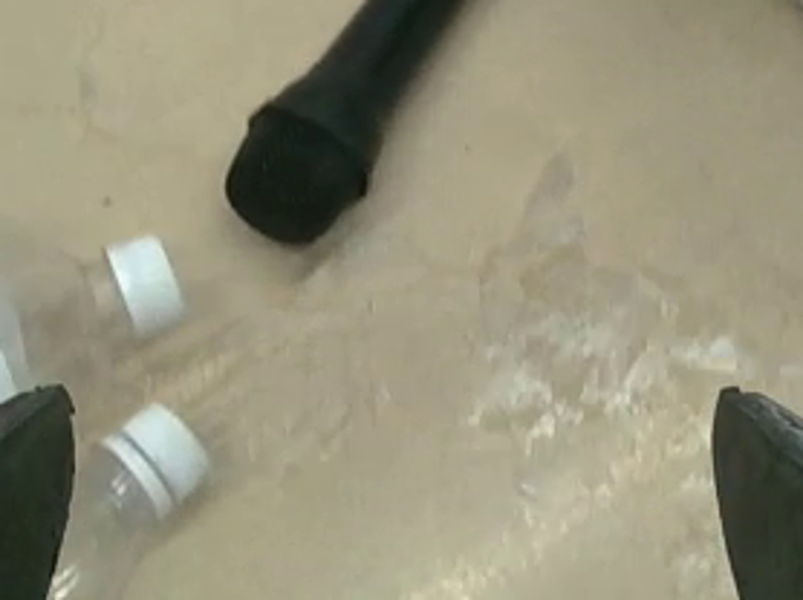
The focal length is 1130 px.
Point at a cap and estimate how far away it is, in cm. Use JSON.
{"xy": [140, 263], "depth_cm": 35.0}
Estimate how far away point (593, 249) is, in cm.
42.2
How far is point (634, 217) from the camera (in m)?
0.43
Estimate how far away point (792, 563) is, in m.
0.12
